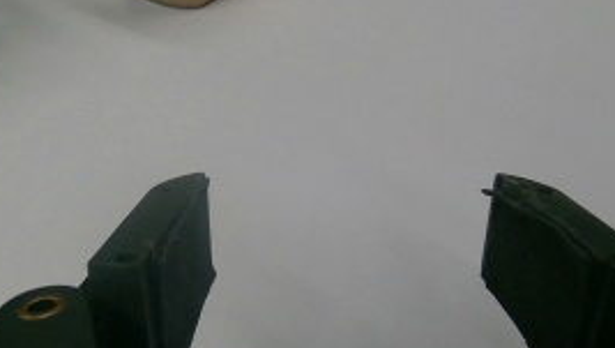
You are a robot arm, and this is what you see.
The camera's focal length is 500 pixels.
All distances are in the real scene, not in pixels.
point-to-point distance the spot at (1, 277)–the spot at (261, 206): 10.0 cm
distance from camera to the spot at (261, 206): 19.4 cm
the spot at (284, 339) range from camera: 15.4 cm
more remote of the spot at (65, 141) and the spot at (1, 277): the spot at (65, 141)
the spot at (475, 127) range from camera: 21.4 cm
depth margin the spot at (376, 56) over the spot at (12, 303): 19.3 cm
point-to-point distance the spot at (65, 141)–the spot at (12, 303): 18.7 cm
